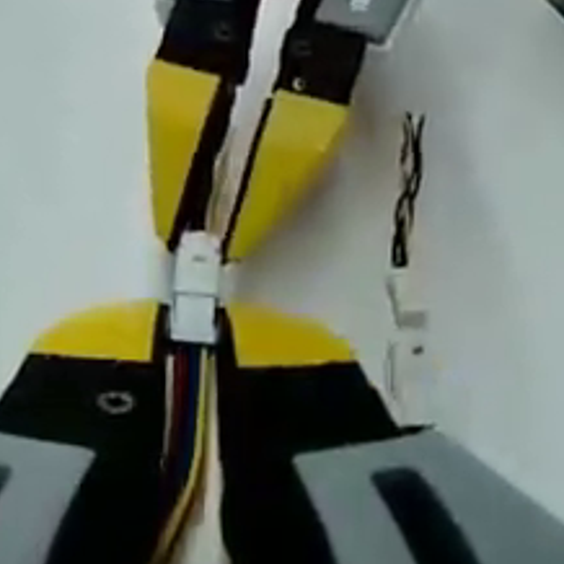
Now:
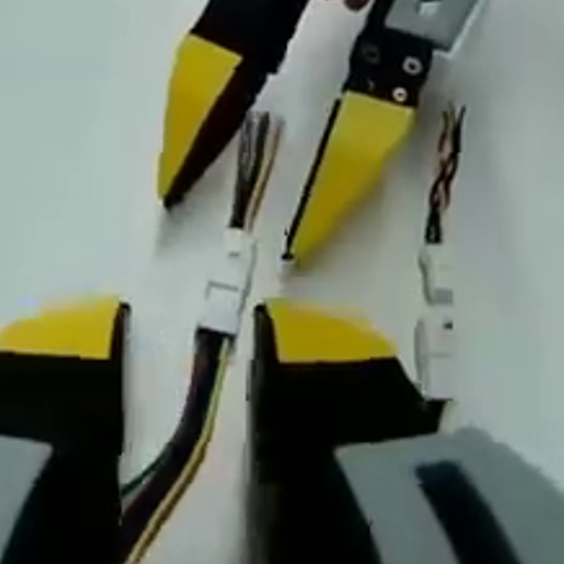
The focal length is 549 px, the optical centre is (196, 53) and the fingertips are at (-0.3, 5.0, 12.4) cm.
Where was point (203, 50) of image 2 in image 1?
[176, 75]
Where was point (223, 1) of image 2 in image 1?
[185, 16]
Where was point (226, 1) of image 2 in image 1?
[187, 16]
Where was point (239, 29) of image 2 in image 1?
[207, 46]
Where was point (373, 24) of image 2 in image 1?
[303, 18]
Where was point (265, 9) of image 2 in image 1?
[228, 19]
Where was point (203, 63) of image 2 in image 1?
[179, 88]
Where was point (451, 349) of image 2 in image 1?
[426, 367]
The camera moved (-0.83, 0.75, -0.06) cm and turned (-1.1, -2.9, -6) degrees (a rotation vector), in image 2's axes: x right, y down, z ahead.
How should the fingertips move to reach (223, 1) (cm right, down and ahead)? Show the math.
Match in image 1: (185, 16)
Lens distortion: small
Corrected for the turn = (185, 16) rotated by (1.1, 2.9, 6) degrees = (217, 6)
Shift in x = 217 - 223 = -6 px, too small to triangulate
Depth: about 16.9 cm
Right of the camera = (x - centre x) * depth / focal length = (223 - 196) * 16.9 / 549 = 0.8 cm
Down from the camera = (y - centre y) * depth / focal length = (1 - 53) * 16.9 / 549 = -1.6 cm
Offset = (right, down, depth) - fingertips = (0.8, -1.6, 16.9) - (-0.3, 5.0, 12.4) = (1.1, -6.6, 4.5) cm
Would closing now pinch that exact spot? no
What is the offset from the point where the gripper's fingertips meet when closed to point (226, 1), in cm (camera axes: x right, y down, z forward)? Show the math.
Match in image 1: (187, 16)
Lens distortion: small
Corrected for the turn = (187, 16) rotated by (1.1, 2.9, 6) degrees = (219, 6)
Shift in x = 219 - 226 = -7 px, too small to triangulate
Depth: about 16.9 cm
Right of the camera = (x - centre x) * depth / focal length = (226 - 196) * 16.9 / 549 = 0.9 cm
Down from the camera = (y - centre y) * depth / focal length = (1 - 53) * 16.9 / 549 = -1.6 cm
Offset = (right, down, depth) - fingertips = (0.9, -1.6, 16.9) - (-0.3, 5.0, 12.4) = (1.2, -6.6, 4.5) cm
Would closing now pinch that exact spot? no
